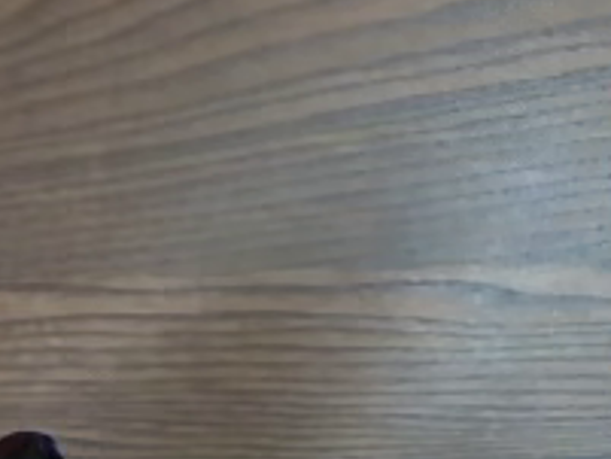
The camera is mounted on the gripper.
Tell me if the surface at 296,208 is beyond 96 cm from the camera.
Nope

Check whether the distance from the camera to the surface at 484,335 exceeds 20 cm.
Yep

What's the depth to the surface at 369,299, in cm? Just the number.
38

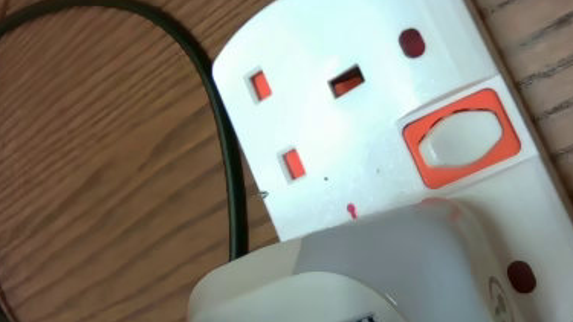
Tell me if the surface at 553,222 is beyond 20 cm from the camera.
Nope

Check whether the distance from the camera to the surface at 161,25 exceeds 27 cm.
Nope

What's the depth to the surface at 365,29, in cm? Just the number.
11

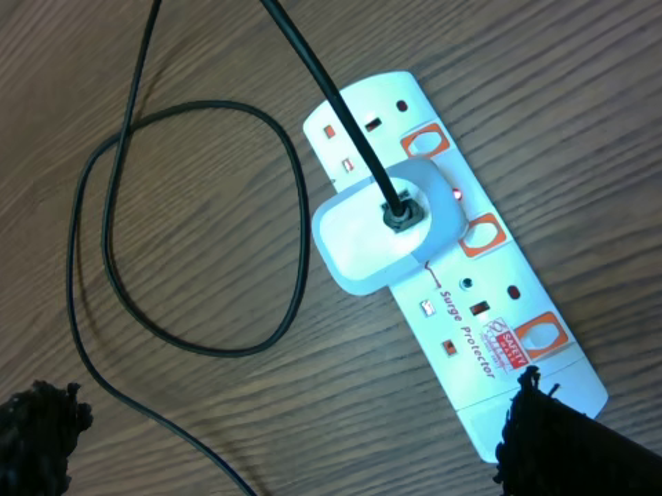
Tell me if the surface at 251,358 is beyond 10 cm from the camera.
Yep

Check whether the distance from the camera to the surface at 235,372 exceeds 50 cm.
Nope

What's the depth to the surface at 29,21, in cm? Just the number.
37

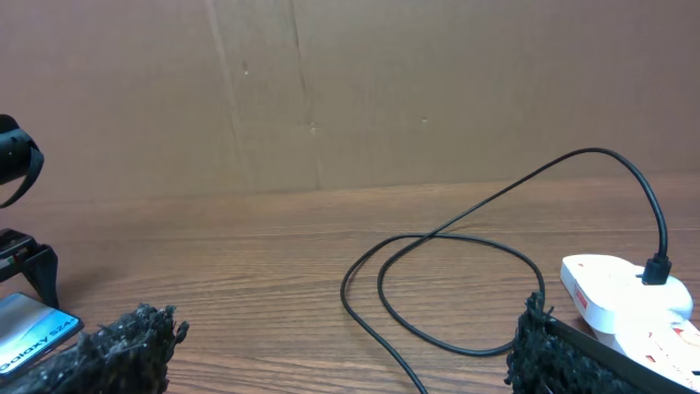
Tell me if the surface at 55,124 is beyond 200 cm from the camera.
Nope

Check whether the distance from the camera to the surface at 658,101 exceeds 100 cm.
Nope

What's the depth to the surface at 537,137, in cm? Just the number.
56

